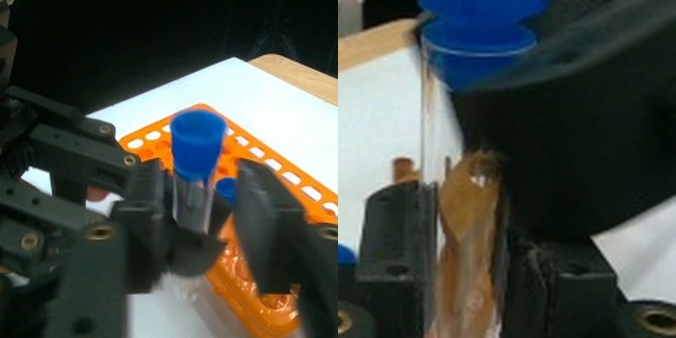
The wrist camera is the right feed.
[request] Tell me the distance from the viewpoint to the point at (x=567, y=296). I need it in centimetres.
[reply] ~7.2 cm
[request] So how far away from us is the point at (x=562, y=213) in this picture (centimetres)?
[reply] ~8.2 cm
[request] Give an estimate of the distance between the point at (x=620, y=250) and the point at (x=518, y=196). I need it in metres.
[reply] ~0.276 m
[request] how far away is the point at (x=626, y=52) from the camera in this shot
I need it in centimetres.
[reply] ~8.7 cm
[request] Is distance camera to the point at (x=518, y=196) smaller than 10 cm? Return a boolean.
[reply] true
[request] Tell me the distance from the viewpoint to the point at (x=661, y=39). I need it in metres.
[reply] ~0.089 m
